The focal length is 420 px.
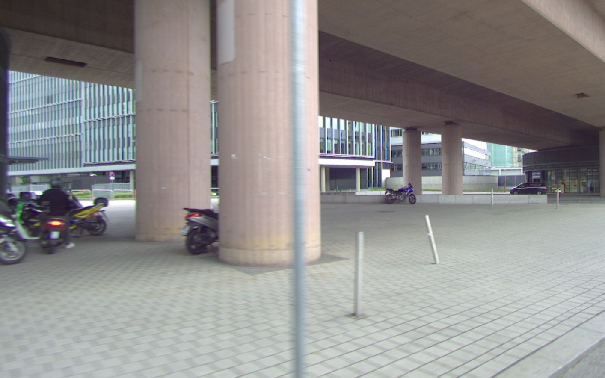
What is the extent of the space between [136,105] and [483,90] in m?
36.3

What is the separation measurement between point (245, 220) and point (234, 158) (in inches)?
43.4

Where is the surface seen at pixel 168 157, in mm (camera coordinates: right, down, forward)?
(-3468, -784, 11370)

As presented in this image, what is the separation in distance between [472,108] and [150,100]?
3735 cm

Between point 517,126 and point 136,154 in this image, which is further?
point 517,126

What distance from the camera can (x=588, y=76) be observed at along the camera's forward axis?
2458 cm

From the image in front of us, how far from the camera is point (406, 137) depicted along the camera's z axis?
44132 mm

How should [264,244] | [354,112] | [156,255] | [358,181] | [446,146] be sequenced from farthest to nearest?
[358,181]
[446,146]
[354,112]
[156,255]
[264,244]

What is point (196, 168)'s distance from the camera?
1173 centimetres

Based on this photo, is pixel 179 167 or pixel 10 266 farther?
pixel 179 167

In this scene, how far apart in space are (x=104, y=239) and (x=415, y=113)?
31.5m

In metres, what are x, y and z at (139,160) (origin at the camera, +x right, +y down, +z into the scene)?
(-4.28, -0.74, 11.59)

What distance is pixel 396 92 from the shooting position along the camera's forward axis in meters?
33.5

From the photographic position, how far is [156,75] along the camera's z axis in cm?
1136

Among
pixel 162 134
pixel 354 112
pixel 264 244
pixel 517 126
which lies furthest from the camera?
pixel 517 126

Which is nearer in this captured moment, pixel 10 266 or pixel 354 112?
pixel 10 266

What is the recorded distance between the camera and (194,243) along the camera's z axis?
29.3 ft

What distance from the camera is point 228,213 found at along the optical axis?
789 cm

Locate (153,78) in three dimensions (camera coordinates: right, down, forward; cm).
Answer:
(-386, -277, 1137)

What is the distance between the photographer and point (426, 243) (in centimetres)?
974

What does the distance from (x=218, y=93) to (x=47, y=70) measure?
20195mm

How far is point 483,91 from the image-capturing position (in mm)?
40149

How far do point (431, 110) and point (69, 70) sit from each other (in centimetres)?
2735
